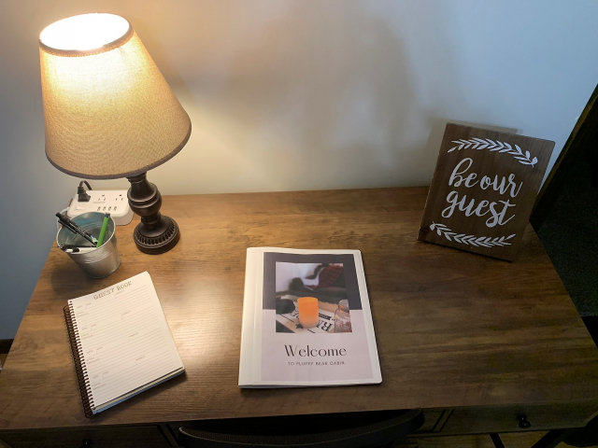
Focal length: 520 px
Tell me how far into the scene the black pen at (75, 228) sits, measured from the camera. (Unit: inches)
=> around 44.9 in
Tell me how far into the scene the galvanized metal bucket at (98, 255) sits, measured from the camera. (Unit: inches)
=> around 44.3 in
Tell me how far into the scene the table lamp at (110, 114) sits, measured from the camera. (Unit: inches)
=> around 36.8 in
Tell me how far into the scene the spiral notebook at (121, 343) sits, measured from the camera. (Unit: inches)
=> around 41.5 in
